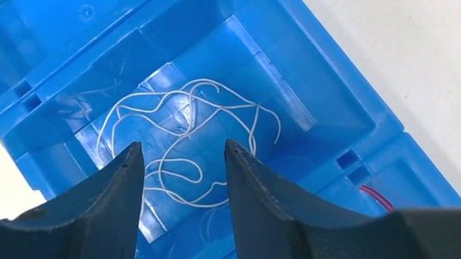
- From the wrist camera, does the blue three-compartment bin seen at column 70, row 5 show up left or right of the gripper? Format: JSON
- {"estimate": "left"}
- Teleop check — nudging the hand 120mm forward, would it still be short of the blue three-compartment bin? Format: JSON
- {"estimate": true}
